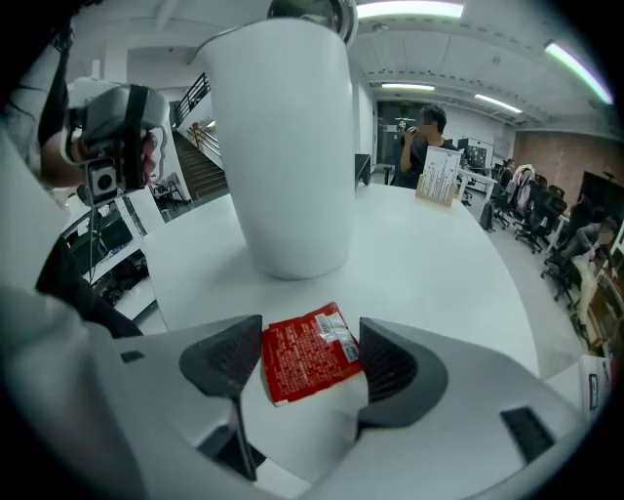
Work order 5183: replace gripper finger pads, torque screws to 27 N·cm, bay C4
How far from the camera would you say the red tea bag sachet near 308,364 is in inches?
~3.5 in

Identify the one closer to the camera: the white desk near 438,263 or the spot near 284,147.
the spot near 284,147

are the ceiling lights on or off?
The ceiling lights are on.

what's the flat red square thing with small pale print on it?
It's a small red packet, like a sachet.

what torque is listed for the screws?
27 N·cm

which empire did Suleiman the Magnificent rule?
the Ottoman Empire

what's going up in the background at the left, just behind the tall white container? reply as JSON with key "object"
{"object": "staircase"}

